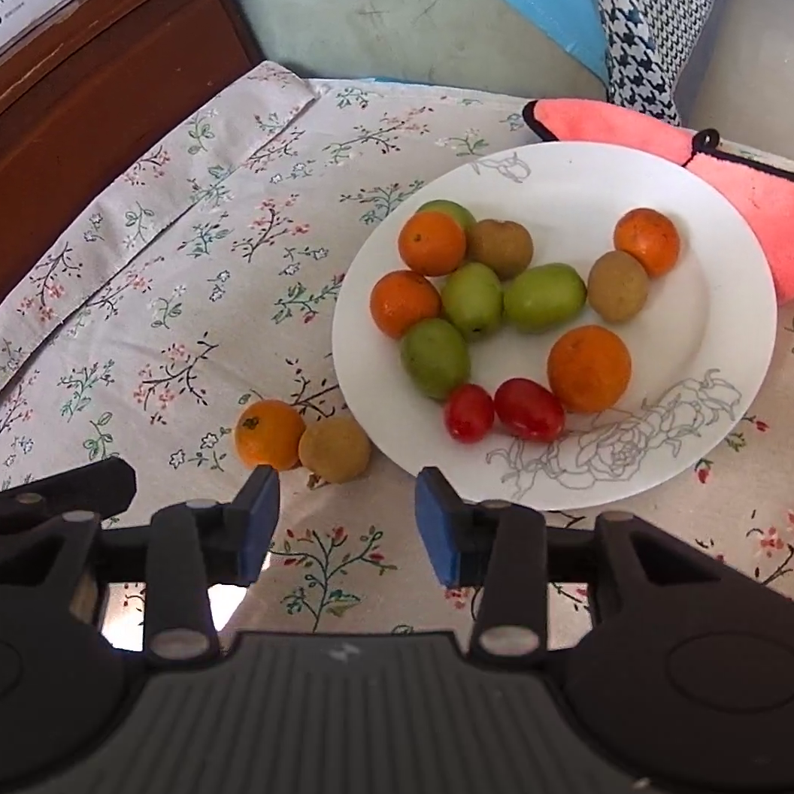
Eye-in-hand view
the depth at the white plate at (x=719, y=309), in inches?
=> 7.7in
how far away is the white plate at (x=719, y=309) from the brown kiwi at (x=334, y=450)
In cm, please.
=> 17.1cm
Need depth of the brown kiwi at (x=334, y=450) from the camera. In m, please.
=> 0.217m
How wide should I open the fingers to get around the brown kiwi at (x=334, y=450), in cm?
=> 2.9cm
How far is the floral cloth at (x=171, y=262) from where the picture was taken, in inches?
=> 14.6in
